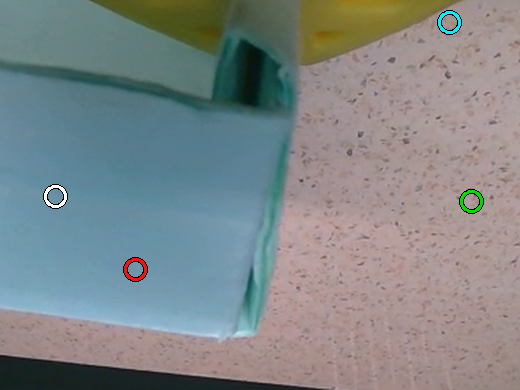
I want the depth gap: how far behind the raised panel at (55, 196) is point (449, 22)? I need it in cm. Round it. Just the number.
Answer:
15
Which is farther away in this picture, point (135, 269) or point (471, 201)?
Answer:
point (471, 201)
